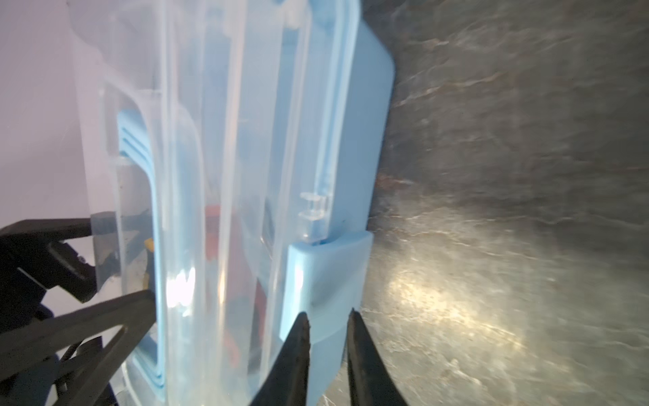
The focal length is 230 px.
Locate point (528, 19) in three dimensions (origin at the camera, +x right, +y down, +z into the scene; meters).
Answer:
(0.098, -0.081, 0.109)

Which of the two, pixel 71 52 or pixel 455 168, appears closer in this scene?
pixel 455 168

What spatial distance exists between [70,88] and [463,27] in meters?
0.66

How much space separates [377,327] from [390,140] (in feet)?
0.43

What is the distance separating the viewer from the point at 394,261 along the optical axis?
0.16m

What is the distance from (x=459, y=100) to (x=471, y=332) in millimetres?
129

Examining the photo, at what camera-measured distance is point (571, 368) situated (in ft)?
0.38

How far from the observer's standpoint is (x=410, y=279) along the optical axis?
0.16 m

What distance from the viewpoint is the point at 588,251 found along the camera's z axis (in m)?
0.11

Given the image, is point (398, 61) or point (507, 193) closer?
point (507, 193)

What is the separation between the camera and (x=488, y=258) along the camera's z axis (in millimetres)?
130

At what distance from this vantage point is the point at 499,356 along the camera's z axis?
132mm

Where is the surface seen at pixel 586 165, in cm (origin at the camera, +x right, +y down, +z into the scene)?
(12.0, -1.4, 10.4)

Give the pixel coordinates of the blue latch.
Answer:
[326, 277]

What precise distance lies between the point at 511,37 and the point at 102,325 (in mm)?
233

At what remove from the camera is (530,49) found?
110mm

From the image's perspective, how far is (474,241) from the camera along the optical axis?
133 millimetres

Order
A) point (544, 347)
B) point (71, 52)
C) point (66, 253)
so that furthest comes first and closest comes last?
point (71, 52)
point (66, 253)
point (544, 347)
